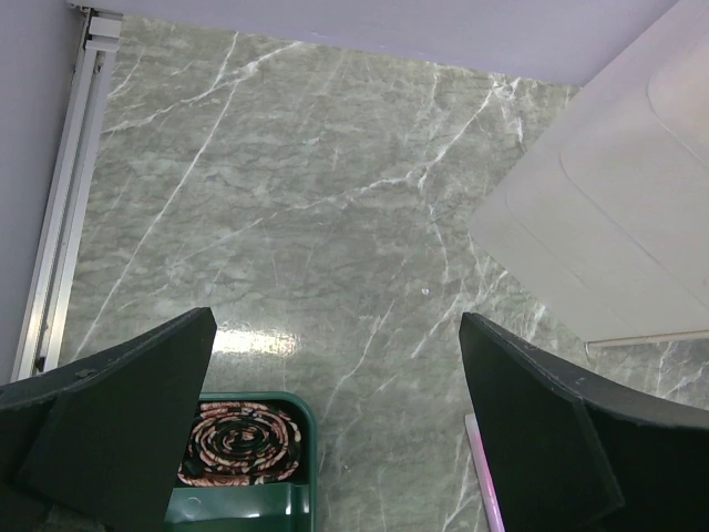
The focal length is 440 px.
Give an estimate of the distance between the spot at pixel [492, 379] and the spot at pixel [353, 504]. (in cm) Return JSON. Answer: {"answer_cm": 31.9}
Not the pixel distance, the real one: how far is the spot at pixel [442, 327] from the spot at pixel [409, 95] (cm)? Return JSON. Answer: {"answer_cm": 26.0}
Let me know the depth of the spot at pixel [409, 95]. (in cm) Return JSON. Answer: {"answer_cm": 48.6}
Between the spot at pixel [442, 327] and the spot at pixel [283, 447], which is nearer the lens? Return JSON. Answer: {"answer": "spot at pixel [283, 447]"}
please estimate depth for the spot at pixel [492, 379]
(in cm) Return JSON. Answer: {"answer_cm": 11.5}
